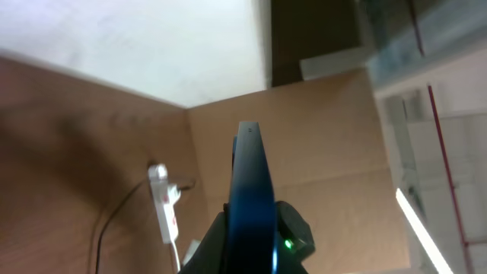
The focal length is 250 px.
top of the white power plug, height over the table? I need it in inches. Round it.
Around 2 inches
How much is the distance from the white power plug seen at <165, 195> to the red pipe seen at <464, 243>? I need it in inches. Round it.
Around 131 inches
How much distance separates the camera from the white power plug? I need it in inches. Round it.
Around 25 inches
